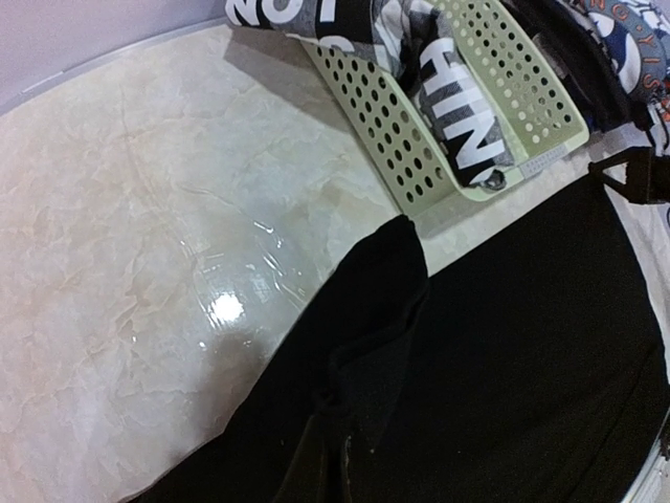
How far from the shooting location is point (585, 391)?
0.297 m

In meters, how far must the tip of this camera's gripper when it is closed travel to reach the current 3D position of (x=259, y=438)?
0.146

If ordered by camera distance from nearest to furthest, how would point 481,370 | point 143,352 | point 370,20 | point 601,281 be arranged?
1. point 370,20
2. point 143,352
3. point 481,370
4. point 601,281

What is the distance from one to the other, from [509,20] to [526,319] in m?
0.305

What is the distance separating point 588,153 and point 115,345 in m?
0.577

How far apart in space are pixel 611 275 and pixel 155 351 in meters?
0.490

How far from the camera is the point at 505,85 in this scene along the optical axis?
0.334 m

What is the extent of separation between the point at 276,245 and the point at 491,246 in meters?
0.191

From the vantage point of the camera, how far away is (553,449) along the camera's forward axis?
0.270 meters

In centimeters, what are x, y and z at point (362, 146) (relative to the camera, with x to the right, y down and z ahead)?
(2.5, -8.3, 29.1)

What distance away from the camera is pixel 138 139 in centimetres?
24.0

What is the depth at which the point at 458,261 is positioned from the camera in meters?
0.288

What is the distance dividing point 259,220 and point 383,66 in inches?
5.36

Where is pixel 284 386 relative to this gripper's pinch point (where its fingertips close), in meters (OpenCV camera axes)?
(-0.032, 0.040, 0.130)

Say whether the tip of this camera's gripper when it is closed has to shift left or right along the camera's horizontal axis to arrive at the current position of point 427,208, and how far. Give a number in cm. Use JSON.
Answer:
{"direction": "right", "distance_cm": 6.9}

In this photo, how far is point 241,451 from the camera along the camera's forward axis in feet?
0.671

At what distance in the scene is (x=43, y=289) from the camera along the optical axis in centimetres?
19.4

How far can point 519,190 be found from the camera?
0.334 m

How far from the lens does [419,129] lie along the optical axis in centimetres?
21.3

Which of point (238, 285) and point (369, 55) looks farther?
point (238, 285)

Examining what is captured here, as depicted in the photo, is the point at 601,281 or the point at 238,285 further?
the point at 601,281

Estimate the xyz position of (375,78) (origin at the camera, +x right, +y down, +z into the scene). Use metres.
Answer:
(0.030, -0.117, 0.229)

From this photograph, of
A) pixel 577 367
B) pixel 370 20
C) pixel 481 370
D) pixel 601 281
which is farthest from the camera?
pixel 601 281

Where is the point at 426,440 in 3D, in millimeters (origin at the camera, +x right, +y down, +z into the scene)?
(73, 150, 241)

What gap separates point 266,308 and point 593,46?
402 mm

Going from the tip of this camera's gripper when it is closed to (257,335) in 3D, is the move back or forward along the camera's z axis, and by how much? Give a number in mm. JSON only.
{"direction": "forward", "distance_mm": 139}

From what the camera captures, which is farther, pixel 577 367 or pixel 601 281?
pixel 601 281
